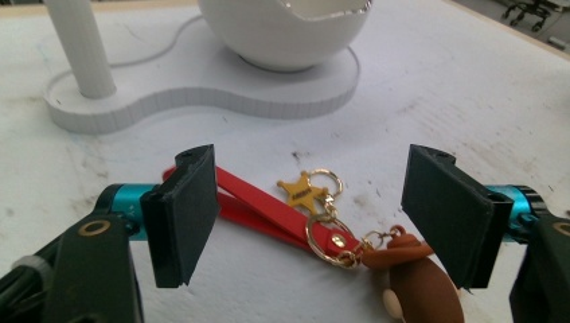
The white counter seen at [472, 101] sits 30.7 centimetres from the camera.
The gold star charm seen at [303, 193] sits 17.4 centimetres from the camera.
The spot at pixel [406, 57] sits 35.5 centimetres from the camera.
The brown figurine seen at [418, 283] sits 12.4 centimetres from the camera.
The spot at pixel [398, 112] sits 26.4 centimetres from the camera.
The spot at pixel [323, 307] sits 13.4 centimetres from the camera.
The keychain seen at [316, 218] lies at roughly 16.0 centimetres from the camera.
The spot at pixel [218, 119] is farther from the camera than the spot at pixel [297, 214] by 5.5 centimetres.
